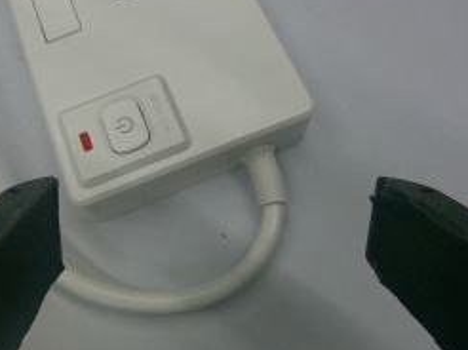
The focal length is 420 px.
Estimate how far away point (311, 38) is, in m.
0.167
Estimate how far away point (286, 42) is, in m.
0.168
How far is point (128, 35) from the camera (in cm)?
14.7
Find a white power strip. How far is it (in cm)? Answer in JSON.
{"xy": [172, 92], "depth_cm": 13.8}
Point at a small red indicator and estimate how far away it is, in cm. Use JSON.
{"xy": [82, 136], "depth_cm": 13.4}
